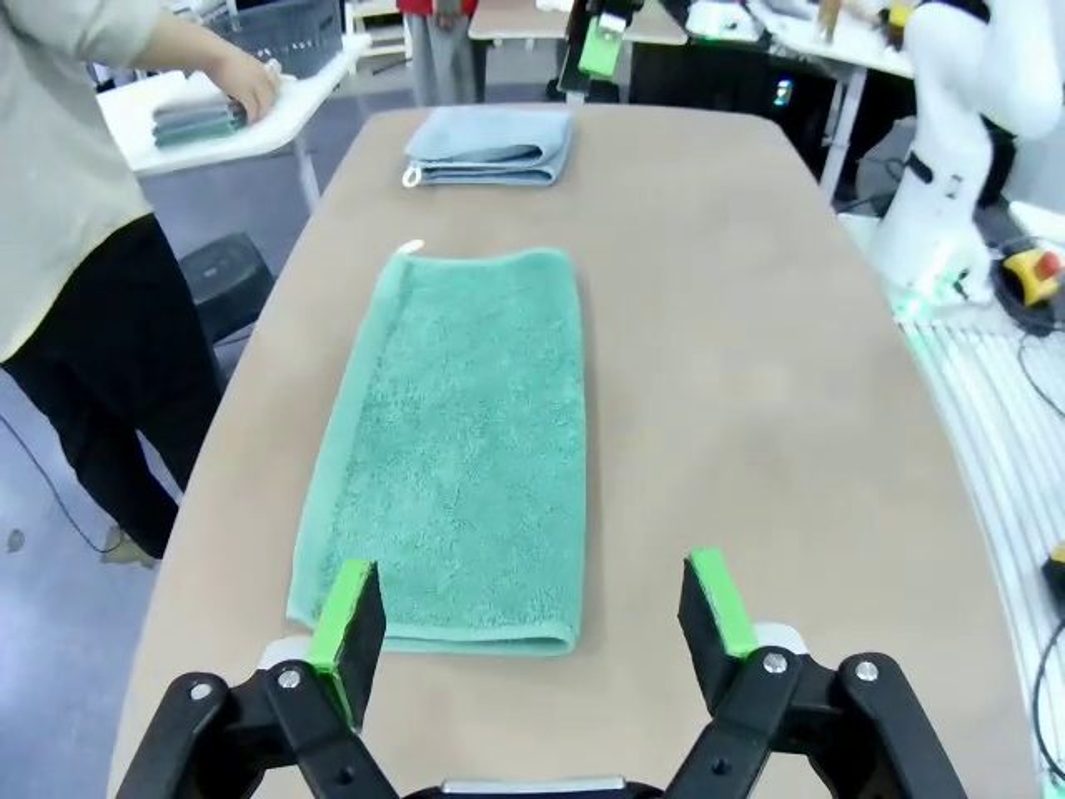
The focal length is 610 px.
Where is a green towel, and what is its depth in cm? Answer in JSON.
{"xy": [450, 478], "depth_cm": 39.8}
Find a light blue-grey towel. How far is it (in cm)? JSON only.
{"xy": [468, 142], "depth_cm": 66.9}
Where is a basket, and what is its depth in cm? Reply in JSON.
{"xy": [293, 32], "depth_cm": 88.6}
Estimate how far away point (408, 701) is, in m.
0.31
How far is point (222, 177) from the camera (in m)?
2.52
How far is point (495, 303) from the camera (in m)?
0.51
